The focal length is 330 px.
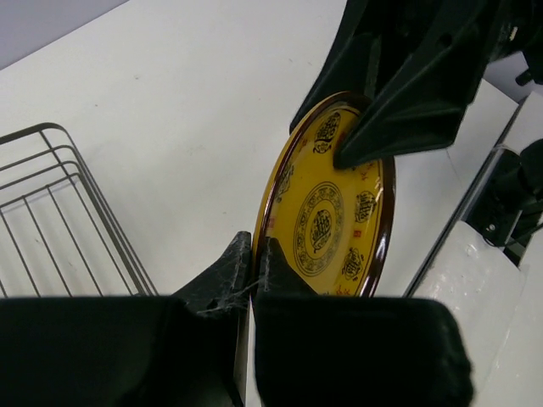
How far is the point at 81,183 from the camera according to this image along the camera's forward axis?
470mm

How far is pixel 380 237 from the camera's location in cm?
23.8

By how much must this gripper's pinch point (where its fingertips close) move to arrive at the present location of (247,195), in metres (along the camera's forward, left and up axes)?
(0.359, 0.031, 0.034)

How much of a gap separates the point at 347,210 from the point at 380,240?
3.9cm

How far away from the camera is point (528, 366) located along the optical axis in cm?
49.3

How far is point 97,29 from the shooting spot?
57.7 cm

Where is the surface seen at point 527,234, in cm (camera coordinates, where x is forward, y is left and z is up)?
(58.0, -45.0, -4.9)

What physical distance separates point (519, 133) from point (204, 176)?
62.2 centimetres

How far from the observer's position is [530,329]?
51.6 centimetres

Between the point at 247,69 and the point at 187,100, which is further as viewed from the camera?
the point at 247,69

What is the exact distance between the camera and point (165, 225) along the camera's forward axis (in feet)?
1.541

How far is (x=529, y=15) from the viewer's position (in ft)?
0.694

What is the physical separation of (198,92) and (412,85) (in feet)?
1.490

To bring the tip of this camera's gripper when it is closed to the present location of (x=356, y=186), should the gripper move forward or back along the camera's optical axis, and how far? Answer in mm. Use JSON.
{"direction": "forward", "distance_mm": 72}

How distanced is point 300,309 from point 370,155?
0.172 m

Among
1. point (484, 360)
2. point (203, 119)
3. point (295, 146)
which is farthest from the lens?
point (203, 119)

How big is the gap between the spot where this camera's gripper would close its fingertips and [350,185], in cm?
9.3

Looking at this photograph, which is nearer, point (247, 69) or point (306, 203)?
point (306, 203)

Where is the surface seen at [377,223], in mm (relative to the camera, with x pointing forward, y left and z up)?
(237, -75, -12)

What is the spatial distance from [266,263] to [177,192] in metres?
0.408

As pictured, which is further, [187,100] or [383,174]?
[187,100]

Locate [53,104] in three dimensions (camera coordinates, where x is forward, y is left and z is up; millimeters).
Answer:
(508, 336, 157)

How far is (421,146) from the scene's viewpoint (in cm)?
20.6

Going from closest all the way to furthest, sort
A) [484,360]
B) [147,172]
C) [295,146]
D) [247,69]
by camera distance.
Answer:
1. [484,360]
2. [295,146]
3. [147,172]
4. [247,69]

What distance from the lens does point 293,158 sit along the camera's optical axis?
0.516 feet

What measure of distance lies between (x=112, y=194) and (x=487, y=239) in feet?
1.955

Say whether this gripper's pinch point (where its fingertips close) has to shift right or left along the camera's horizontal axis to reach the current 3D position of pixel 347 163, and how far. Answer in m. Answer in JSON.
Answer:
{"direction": "right", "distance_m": 0.049}
